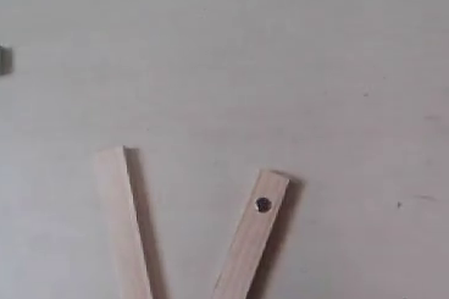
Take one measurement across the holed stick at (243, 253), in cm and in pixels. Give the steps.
Actual span ≈ 1.8 cm
Endpoints: (229, 248), (260, 260)
Apparent span = √((260 - 229)² + (260 - 248)²) = 33 px
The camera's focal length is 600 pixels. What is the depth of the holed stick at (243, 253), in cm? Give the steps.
Depth = focal length × actual span / apparent span = 600 × 1.8 / 33 = 32.7 cm
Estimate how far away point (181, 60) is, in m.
0.346
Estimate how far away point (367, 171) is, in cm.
30.9
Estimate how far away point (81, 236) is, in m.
0.338
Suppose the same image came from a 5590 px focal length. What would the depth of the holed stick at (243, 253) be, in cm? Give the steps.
Depth = focal length × actual span / apparent span = 5590 × 1.8 / 33 = 304.9 cm
